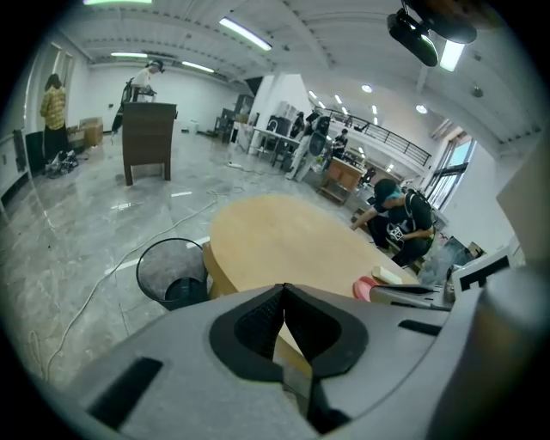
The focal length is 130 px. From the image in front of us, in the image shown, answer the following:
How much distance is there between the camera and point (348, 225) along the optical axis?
1788 millimetres

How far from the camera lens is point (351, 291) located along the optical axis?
0.825 ft

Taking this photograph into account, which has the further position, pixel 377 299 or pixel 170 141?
pixel 170 141

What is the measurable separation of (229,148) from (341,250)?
13.537 ft

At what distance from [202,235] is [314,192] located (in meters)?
2.25

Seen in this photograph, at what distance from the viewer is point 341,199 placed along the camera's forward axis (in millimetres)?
2372

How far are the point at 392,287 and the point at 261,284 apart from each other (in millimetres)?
200

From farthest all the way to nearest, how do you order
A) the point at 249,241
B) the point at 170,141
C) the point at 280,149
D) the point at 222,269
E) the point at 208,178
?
the point at 280,149
the point at 208,178
the point at 170,141
the point at 249,241
the point at 222,269

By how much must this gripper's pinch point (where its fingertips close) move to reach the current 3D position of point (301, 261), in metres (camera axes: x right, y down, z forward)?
(0.040, 0.037, 0.169)

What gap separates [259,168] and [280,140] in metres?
1.35

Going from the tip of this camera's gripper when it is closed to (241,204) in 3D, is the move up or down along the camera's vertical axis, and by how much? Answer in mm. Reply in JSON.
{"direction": "up", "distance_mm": 103}

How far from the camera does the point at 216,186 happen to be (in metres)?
1.35

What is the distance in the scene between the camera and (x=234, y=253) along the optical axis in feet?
0.78

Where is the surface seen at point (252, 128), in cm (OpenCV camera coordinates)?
(-81.3, -274.2, 335.7)

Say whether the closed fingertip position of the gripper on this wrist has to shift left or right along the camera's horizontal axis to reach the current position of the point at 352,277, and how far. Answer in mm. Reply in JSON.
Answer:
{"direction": "right", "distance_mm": 176}

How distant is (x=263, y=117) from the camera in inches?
126.76

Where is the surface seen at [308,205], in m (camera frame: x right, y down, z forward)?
(0.126, -0.064, 0.549)

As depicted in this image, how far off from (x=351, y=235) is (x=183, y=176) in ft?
5.53

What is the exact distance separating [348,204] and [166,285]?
9.776ft

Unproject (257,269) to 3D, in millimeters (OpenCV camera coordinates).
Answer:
(-40, 88, 226)

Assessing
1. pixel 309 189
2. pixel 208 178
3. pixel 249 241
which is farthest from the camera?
pixel 309 189

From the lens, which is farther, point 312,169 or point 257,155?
point 257,155

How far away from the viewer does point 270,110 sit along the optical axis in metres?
3.19

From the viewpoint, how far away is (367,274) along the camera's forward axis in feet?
1.03

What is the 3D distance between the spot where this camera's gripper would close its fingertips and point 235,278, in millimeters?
125

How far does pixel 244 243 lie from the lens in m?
0.26

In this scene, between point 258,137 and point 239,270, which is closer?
point 239,270
